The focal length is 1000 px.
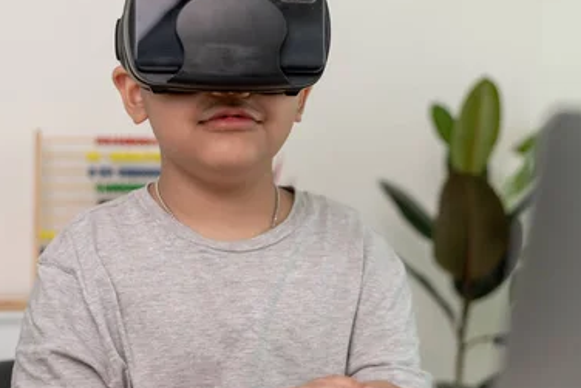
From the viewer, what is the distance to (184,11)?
0.95 metres

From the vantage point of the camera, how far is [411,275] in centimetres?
281

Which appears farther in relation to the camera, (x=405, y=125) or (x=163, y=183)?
(x=405, y=125)

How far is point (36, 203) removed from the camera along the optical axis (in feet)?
8.23

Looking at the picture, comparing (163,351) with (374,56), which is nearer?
(163,351)

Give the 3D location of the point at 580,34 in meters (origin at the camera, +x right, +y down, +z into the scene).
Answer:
(0.89, -0.49, 3.02)

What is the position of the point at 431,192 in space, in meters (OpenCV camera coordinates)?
(0.41, 0.00, 2.89)

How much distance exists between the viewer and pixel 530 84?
2973 millimetres

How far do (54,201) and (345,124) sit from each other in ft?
2.67

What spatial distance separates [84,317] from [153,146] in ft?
4.88

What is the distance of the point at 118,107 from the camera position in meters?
2.62

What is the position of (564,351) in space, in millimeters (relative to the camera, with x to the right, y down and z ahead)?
(108, 62, 387)

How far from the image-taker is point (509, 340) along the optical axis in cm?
37

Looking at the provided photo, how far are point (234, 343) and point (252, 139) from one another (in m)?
0.25

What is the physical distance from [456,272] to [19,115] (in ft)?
3.95

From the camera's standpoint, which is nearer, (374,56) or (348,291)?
(348,291)

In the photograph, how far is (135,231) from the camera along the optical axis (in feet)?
4.02

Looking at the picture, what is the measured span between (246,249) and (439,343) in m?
1.77

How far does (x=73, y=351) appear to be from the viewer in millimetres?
1114

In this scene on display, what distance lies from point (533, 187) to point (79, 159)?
7.60ft

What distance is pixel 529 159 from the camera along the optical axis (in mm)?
2764
